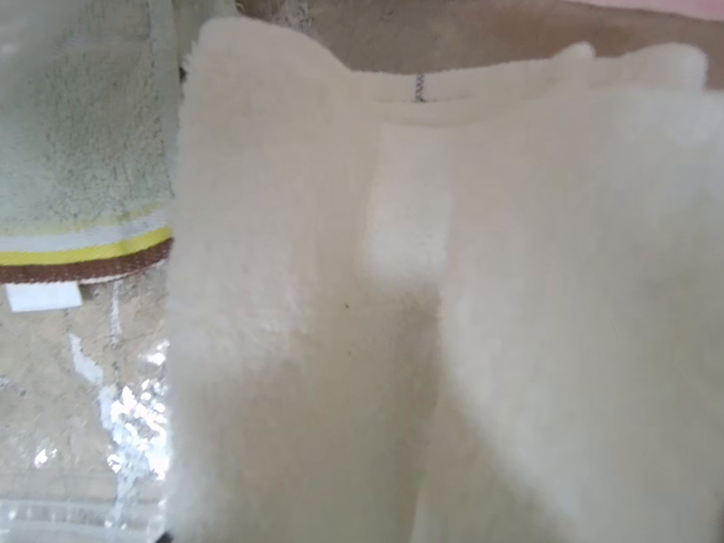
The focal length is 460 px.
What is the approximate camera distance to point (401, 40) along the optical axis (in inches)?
5.82

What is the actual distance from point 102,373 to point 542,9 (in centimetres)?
18.6

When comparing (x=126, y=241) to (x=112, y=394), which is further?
(x=112, y=394)

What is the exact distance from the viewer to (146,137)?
0.137 meters

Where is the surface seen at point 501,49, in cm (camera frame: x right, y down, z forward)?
(4.2, -6.3, 14.1)

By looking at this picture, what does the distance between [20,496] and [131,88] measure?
0.486 feet

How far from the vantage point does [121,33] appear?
133mm

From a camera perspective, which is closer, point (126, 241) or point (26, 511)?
point (126, 241)

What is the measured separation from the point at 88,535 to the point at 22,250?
0.098m

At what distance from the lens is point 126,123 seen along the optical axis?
5.36 inches

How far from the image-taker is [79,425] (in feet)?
0.553

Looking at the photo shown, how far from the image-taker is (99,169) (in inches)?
5.46

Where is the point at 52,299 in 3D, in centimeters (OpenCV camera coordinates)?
(-11.5, 1.0, 17.3)

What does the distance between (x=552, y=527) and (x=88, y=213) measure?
14.5 cm

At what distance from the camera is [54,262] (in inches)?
5.83

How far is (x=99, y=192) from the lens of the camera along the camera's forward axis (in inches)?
5.54

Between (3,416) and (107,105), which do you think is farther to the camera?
(3,416)

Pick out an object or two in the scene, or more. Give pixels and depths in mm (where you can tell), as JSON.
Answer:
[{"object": "pale green towel", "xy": [72, 166], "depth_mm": 139}, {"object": "folded towel", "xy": [424, 307]}]
